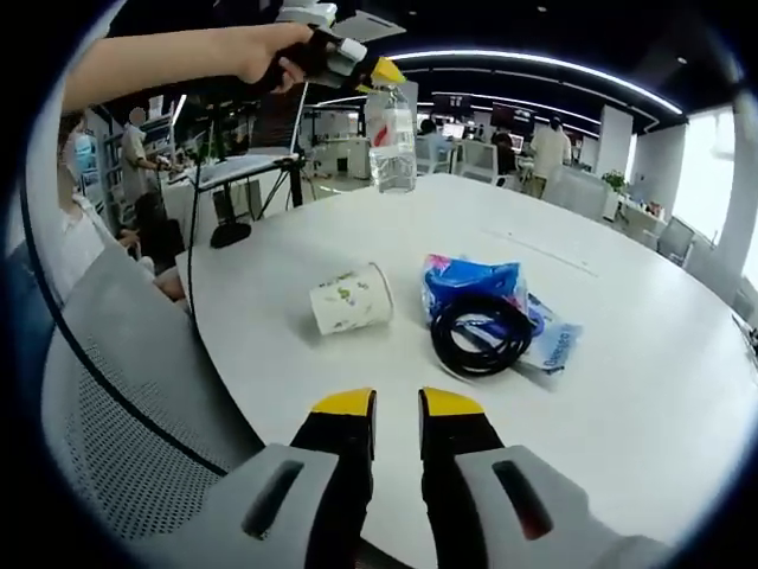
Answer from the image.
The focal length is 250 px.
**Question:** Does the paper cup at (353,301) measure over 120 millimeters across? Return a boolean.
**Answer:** False

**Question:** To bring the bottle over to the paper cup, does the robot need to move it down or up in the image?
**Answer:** Down.

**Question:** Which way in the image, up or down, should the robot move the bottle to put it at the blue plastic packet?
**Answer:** Down.

